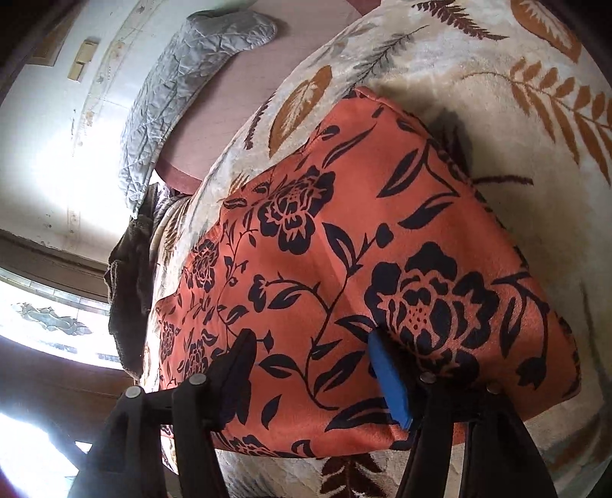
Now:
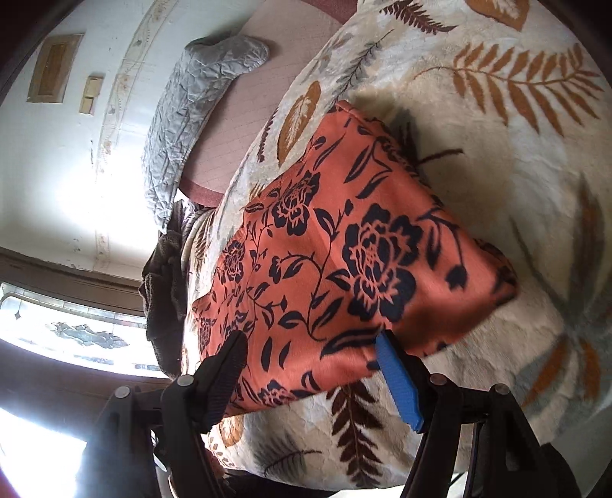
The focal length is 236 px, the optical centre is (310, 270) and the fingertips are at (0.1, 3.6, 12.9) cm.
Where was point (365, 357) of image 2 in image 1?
[392, 436]
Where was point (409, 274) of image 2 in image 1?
[473, 359]
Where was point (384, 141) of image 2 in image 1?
[436, 146]
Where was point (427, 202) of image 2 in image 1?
[512, 260]
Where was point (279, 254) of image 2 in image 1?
[265, 273]
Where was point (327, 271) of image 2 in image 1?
[338, 313]
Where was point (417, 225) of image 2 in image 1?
[493, 291]
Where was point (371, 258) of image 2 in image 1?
[418, 322]
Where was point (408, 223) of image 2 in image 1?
[481, 286]
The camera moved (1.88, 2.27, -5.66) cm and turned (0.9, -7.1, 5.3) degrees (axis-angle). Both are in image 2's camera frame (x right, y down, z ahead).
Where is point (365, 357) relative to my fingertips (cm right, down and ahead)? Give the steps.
In image 1: (392, 436)
Lens distortion: too large to triangulate
Depth by eye ≈ 13.4 cm
Right of the camera ≈ 3.3 cm
Down from the camera ≈ 5.3 cm
Offset = (right, down, depth) - fingertips = (3.3, 5.3, 13.4) - (0.1, 3.6, 12.9) = (3.2, 1.7, 0.5) cm
Would the fingertips close on that exact spot? maybe
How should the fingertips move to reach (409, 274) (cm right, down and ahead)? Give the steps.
In image 1: (473, 359)
Lens distortion: too large to triangulate
Depth by eye ≈ 11.3 cm
Right of the camera ≈ 5.1 cm
Down from the camera ≈ 0.2 cm
Offset = (right, down, depth) - fingertips = (5.1, 0.2, 11.3) - (0.1, 3.6, 12.9) = (5.0, -3.4, -1.6) cm
Would the fingertips close on that exact spot? no
